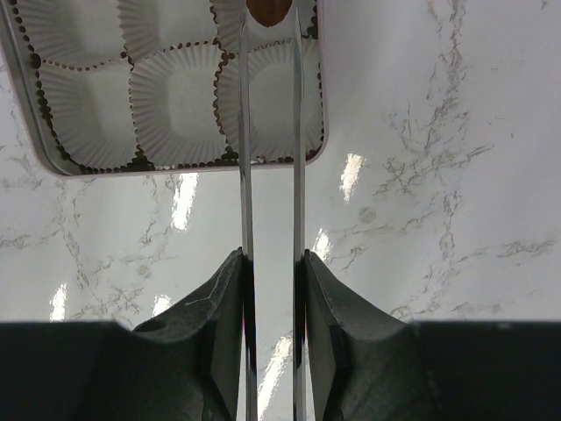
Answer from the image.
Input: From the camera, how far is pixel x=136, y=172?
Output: Close to 8.5 in.
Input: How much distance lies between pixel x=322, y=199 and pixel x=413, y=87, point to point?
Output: It's about 3.9 in.
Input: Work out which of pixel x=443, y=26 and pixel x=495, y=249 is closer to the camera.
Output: Pixel x=443, y=26, by the look of it.
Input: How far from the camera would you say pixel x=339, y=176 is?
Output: Approximately 10.0 in.
